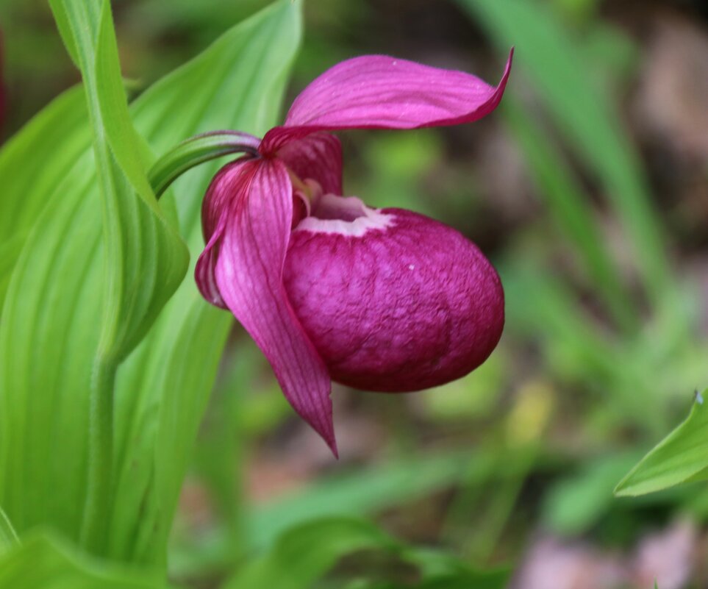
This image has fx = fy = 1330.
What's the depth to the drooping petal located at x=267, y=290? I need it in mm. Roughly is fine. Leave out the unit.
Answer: 245
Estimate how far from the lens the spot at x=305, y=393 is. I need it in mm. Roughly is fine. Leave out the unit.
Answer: 246
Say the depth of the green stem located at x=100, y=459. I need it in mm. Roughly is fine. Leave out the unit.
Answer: 274
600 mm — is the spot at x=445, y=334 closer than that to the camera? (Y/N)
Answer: Y
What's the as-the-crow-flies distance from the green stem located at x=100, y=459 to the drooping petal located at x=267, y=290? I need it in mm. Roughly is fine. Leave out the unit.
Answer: 59
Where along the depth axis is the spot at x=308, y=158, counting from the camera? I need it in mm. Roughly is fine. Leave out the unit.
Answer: 273
